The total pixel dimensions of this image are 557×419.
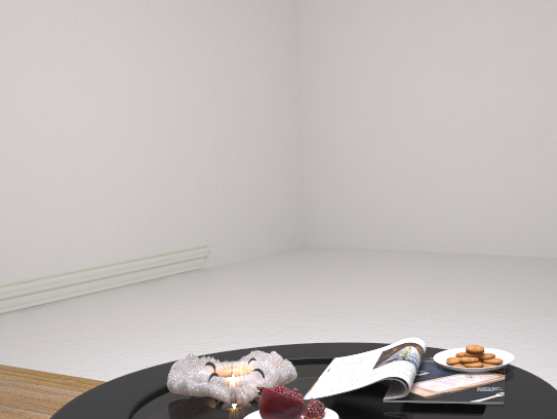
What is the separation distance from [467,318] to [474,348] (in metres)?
2.64

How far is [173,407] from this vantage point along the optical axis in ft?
5.74

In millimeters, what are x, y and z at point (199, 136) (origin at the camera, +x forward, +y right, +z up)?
(6417, -549, 515)

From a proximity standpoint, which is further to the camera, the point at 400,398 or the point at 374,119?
the point at 374,119

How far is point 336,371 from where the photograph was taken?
188 centimetres

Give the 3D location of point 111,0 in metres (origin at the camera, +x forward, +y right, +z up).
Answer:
(5.72, -1.04, 1.30)

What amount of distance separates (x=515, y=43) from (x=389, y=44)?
3.36ft

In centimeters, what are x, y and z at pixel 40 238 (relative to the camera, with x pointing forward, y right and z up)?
(534, -135, -16)

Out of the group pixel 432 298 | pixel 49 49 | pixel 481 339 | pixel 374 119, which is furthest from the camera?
pixel 374 119

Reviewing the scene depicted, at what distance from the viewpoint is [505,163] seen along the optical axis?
253 inches

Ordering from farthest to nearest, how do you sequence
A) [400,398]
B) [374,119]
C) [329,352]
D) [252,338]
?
[374,119] → [252,338] → [329,352] → [400,398]

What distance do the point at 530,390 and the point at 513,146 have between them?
4.89 metres

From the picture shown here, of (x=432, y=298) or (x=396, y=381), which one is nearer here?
(x=396, y=381)

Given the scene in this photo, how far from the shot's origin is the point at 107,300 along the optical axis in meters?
5.44

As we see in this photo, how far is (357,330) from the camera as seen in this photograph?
14.2 feet

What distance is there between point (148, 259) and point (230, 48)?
67.2 inches

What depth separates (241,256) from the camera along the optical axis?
683 centimetres

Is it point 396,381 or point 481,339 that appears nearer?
point 396,381

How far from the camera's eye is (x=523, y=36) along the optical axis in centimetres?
624

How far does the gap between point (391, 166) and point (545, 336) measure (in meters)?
3.12

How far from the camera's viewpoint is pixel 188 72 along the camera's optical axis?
6.31 metres

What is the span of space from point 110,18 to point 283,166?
2.05 m

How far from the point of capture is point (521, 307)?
464 cm
